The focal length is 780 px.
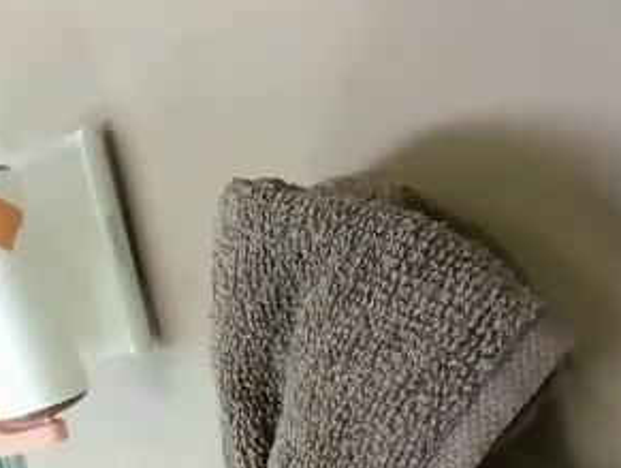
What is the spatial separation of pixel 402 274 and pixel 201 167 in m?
0.163

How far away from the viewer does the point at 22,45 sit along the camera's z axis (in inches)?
16.43

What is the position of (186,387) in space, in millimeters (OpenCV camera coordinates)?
(-52, 65, 325)

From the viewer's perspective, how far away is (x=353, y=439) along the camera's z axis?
0.370ft

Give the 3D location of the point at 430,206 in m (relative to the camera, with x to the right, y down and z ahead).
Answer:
(0.028, -0.007, 0.179)

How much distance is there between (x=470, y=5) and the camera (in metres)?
0.158

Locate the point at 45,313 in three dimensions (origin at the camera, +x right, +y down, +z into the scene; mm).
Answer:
(-105, 30, 296)

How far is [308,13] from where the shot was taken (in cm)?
20.2

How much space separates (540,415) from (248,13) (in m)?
0.138

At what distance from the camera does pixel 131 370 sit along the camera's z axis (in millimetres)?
383

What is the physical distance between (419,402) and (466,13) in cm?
8.7

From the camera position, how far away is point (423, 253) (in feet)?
0.395

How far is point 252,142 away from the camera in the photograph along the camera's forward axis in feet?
0.786

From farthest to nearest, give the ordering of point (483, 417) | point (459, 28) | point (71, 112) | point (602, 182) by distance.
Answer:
point (71, 112) → point (459, 28) → point (602, 182) → point (483, 417)

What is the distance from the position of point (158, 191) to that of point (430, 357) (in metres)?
0.210

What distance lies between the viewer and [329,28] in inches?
7.78

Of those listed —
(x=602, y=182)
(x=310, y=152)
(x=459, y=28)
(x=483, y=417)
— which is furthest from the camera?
(x=310, y=152)

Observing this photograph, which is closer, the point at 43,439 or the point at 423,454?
the point at 423,454

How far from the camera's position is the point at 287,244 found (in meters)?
0.137

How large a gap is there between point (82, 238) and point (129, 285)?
0.031 m

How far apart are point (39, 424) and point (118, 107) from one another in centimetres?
13.7

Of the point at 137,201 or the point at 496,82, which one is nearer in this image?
the point at 496,82

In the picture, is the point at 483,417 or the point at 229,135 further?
the point at 229,135
